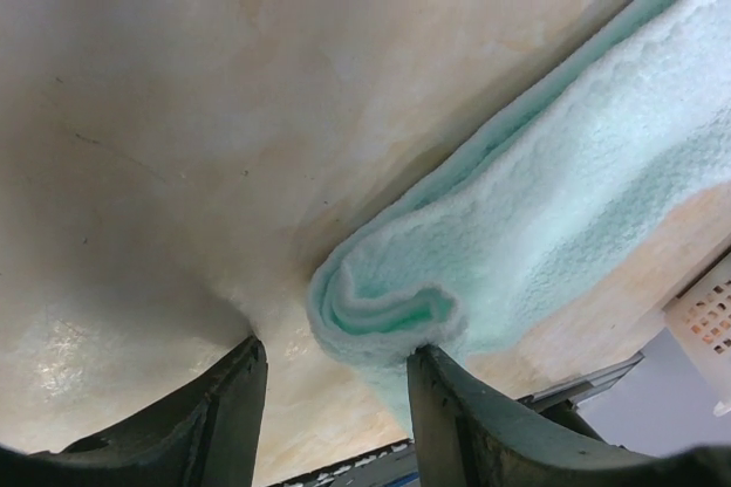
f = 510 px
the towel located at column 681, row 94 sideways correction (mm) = 108 right
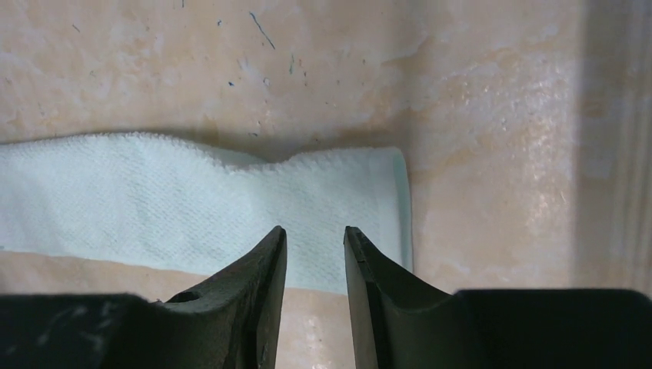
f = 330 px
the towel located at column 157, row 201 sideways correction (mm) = 131 left
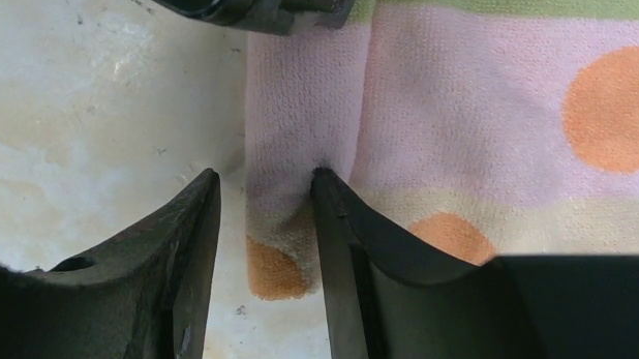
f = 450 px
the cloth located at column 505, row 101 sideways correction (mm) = 77 right
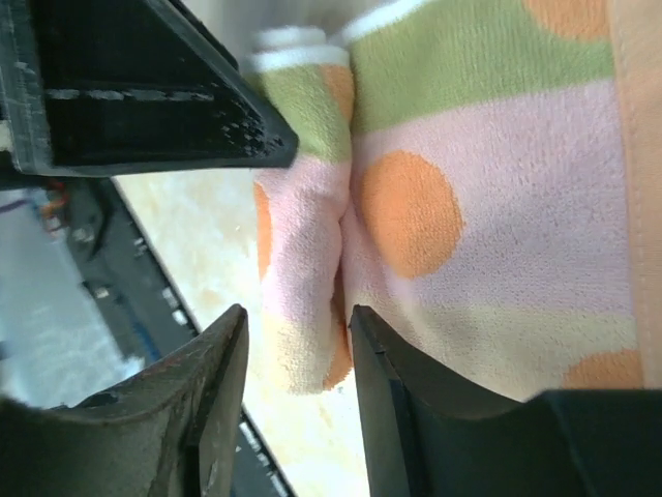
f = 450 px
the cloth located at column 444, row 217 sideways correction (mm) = 45 right
